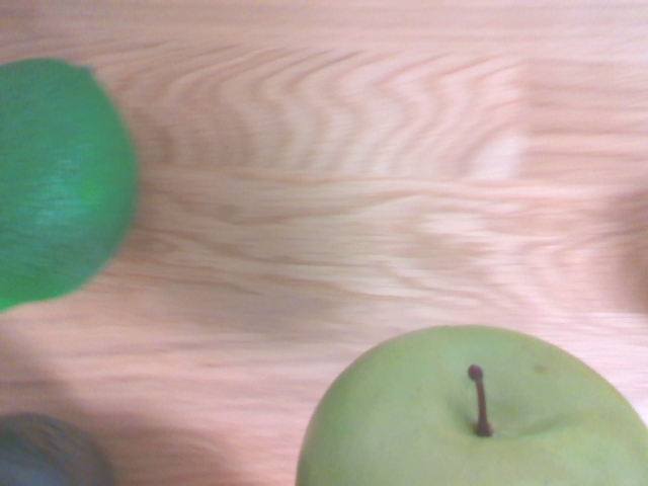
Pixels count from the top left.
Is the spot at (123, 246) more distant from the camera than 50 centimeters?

no

